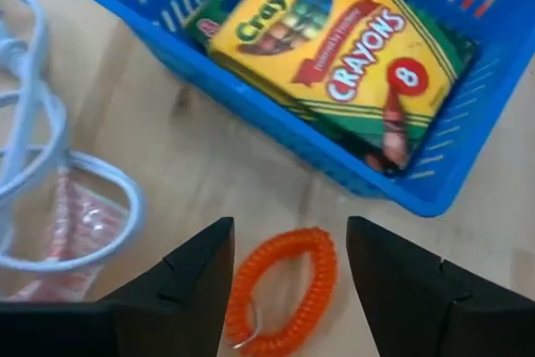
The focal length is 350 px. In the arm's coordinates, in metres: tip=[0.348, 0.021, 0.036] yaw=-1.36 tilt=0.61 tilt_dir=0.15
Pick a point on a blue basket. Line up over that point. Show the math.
Blue basket: at (154, 0)
Going straight down, the gripper lands at: (281, 238)
Offset right in the image ≈ -0.056 m
Offset up in the image ≈ 0.100 m
Image right, in the arm's axes = (cos(yaw), sin(yaw)) = (cos(-1.36), sin(-1.36)) = (0.209, -0.978)
Image up, in the arm's axes = (-sin(yaw), cos(yaw)) = (0.978, 0.209)
Move = offset right × image right + offset up × image up = -0.056 × (0.209, -0.978) + 0.100 × (0.978, 0.209) = (0.086, 0.076) m
Target = tip + move = (0.348, 0.021) + (0.086, 0.076) = (0.434, 0.097) m
Distance to move = √(0.086² + 0.076²) = 0.115 m
Lined up already (within 0.02 m)? 0.115 ≥ 0.02, so no
